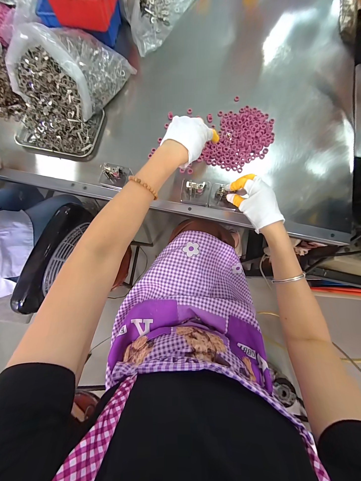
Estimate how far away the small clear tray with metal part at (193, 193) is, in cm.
41.5
